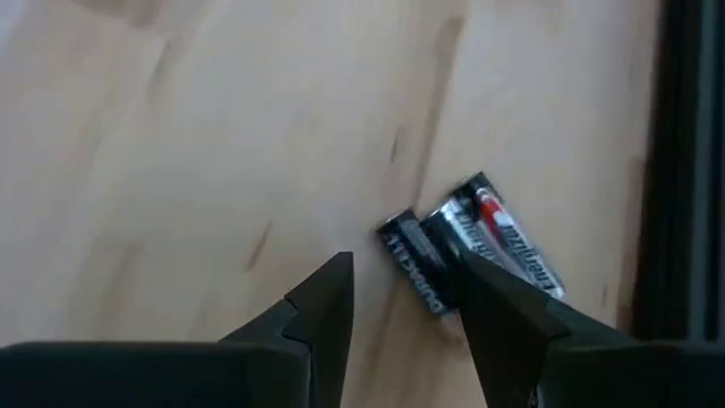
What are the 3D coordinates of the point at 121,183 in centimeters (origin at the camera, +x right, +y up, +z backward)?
(-7.0, 0.7, -10.4)

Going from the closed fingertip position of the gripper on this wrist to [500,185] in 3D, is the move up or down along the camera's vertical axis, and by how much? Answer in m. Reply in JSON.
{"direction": "up", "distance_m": 0.026}

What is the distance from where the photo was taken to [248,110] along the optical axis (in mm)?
116

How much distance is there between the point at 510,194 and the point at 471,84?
44 millimetres

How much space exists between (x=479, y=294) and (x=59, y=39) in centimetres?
13.7

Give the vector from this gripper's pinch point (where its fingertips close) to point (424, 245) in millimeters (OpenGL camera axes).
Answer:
(6, 7, -2)

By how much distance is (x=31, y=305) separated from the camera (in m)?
0.094

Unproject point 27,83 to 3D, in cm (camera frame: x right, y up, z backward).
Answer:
(-9.6, 3.5, -10.2)

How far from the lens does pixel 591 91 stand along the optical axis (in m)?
0.154

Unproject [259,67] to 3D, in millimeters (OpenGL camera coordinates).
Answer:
(-36, 46, -120)

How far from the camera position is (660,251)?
0.143 meters

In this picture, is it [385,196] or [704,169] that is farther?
[704,169]

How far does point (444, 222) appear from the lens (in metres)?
0.113

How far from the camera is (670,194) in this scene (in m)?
0.149

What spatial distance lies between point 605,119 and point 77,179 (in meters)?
0.191

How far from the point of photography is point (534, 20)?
15.3 centimetres

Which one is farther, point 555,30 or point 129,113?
point 555,30

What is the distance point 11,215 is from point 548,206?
0.550 ft

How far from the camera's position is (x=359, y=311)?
0.371ft

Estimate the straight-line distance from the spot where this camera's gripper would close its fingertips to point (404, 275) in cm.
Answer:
1.0

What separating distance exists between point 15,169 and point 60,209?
16 mm

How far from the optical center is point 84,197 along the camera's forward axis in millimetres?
101

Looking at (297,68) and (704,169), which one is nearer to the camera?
(297,68)

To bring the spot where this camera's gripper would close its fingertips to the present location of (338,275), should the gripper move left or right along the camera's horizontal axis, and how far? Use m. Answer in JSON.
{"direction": "left", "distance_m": 0.018}

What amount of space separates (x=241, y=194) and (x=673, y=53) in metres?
0.200
